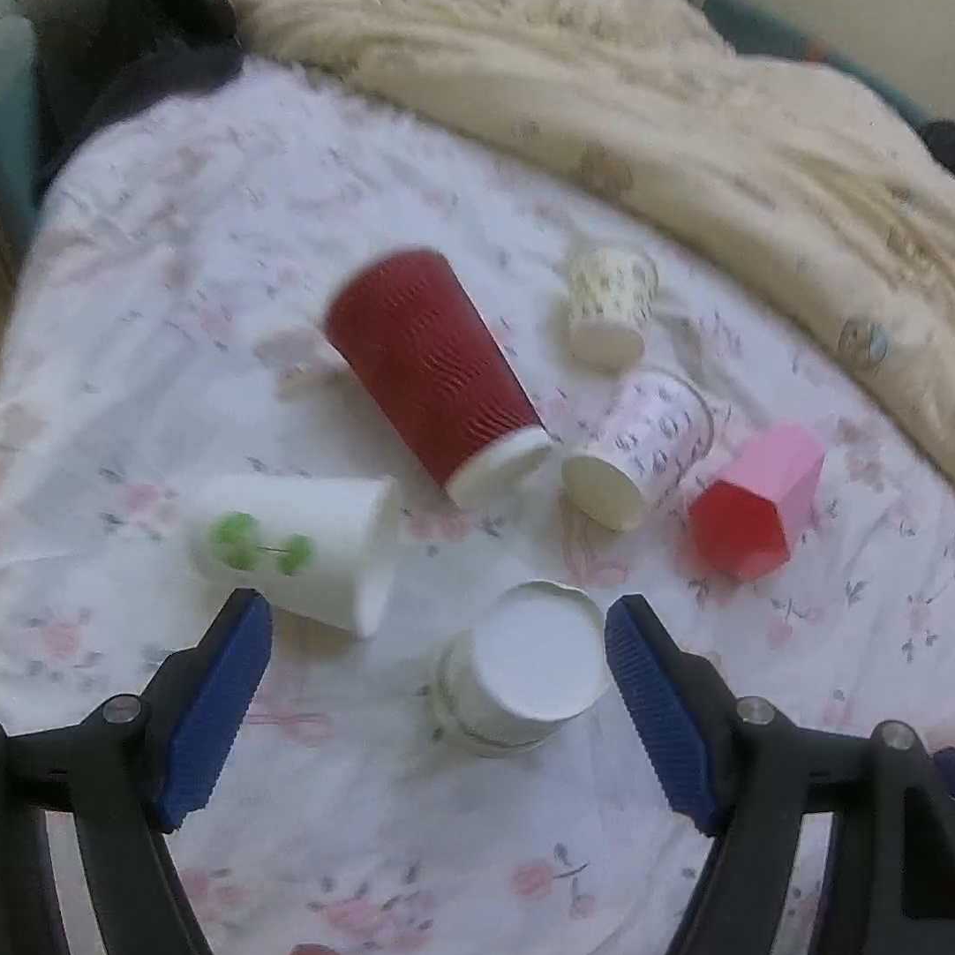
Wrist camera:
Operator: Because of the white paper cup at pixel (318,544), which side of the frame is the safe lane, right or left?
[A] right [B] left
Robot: A
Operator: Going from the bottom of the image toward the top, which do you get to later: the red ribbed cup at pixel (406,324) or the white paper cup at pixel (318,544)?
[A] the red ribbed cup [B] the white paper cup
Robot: A
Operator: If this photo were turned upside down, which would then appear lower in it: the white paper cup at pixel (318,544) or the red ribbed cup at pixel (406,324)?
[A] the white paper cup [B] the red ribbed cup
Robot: B
